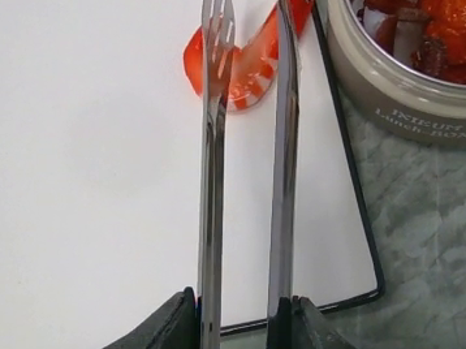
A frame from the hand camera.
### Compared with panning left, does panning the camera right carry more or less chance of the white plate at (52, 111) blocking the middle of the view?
Less

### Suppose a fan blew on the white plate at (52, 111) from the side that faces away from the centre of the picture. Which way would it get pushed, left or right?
Right

